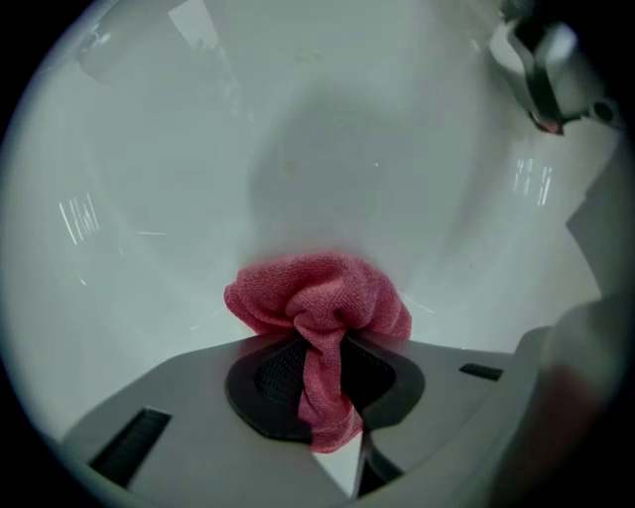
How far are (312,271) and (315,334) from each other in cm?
3.9

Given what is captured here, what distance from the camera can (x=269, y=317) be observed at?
0.316 ft

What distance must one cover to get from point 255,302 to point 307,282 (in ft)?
0.128

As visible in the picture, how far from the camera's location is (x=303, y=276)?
86 millimetres

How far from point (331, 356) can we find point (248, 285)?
7.1 cm

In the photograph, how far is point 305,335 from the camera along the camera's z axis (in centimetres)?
8.4

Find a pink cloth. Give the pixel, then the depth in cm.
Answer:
(316, 299), 8.0 cm

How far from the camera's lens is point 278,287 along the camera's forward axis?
8.9 centimetres

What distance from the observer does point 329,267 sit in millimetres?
83

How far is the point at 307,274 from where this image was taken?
86 millimetres

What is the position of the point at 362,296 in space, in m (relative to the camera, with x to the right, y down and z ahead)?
(0.026, 0.025, 0.081)

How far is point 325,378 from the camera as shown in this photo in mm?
90

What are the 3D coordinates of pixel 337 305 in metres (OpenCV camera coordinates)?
(0.011, 0.029, 0.079)

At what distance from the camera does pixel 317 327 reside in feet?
0.275
